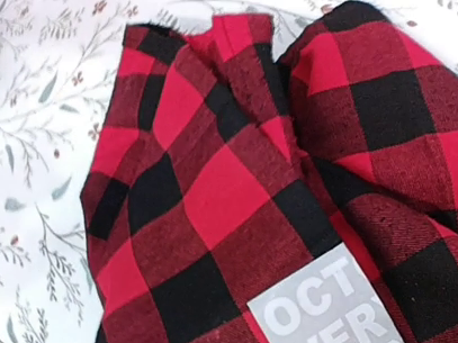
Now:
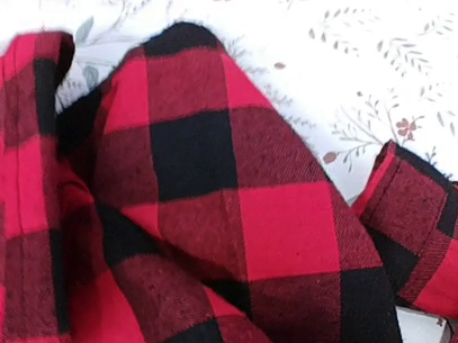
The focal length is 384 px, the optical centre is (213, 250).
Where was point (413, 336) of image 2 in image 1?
out of view
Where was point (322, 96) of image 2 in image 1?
[446, 52]
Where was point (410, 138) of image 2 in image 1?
out of view
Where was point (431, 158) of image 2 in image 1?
out of view
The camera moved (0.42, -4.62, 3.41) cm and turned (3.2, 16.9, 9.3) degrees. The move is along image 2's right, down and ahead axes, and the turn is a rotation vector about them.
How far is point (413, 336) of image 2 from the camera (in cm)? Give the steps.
In image 1: out of view, so can't triangulate
Depth by eye ≈ 17.8 cm
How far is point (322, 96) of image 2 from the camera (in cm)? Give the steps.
In image 1: (446, 52)
Lens distortion: too large to triangulate
Depth by eye ≈ 19.5 cm
